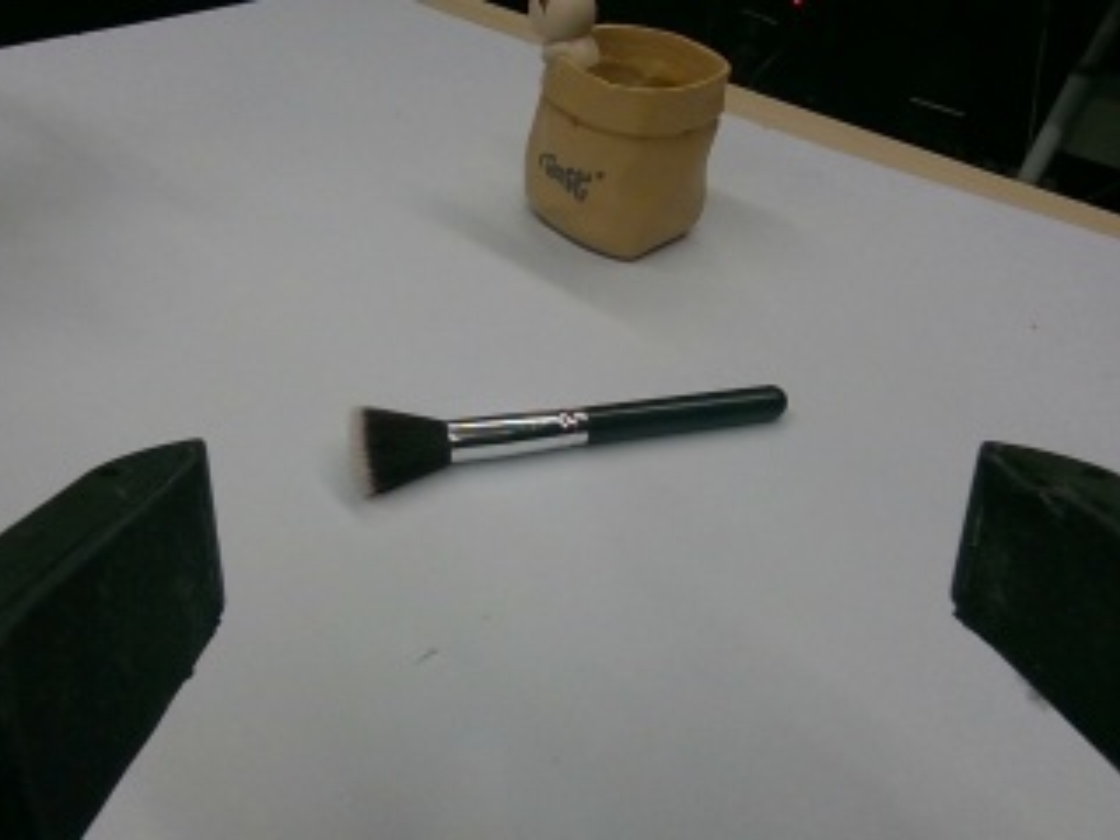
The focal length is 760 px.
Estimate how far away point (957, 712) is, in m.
0.191
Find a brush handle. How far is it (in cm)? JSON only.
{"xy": [649, 418], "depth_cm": 25.4}
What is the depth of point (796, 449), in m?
0.258
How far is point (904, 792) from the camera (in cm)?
17.7
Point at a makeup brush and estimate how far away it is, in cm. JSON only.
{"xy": [404, 446], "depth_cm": 23.4}
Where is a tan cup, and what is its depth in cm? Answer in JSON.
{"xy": [628, 113], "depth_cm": 29.6}
